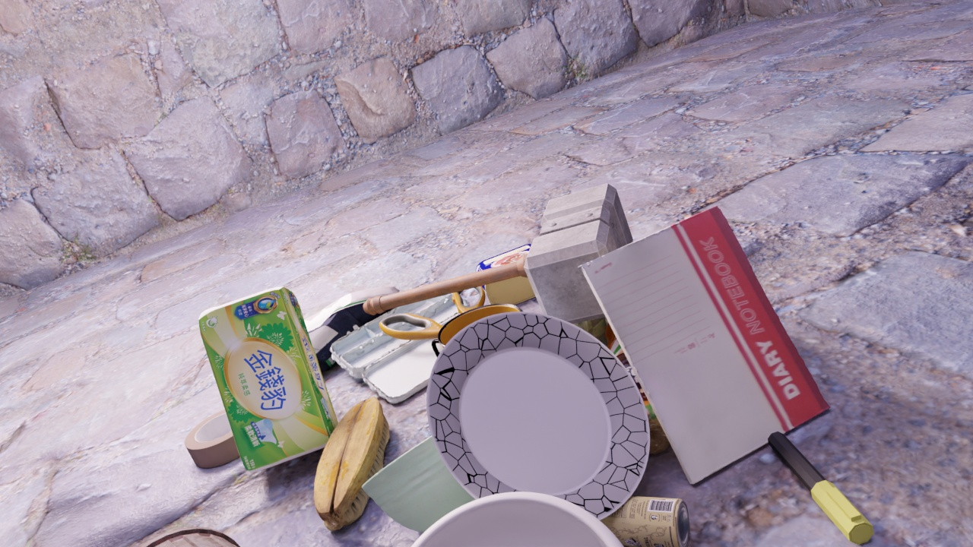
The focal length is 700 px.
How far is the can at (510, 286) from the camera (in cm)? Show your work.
Opposite edges: (476, 266), (530, 248)
Actual size ≈ 8.8 cm
Size in pixels = √((530 − 476)² + (266 − 248)²) = 57 px
Distance = focal length × actual size ÷ size in pixels = 700 × 8.8 ÷ 57 = 108.1 cm
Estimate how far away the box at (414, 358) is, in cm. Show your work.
Opposite edges: (335, 362), (451, 295)
Actual size ≈ 18.7 cm
Size in pixels = √((451 − 335)² + (362 − 295)²) = 134 px
Distance = focal length × actual size ÷ size in pixels = 700 × 18.7 ÷ 134 = 97.7 cm
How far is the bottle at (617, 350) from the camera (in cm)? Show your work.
Opposite edges: (610, 325), (660, 454)
Actual size ≈ 13.5 cm
Size in pixels = √((660 − 610)² + (454 − 325)²) = 138 px
Distance = focal length × actual size ÷ size in pixels = 700 × 13.5 ÷ 138 = 68.5 cm
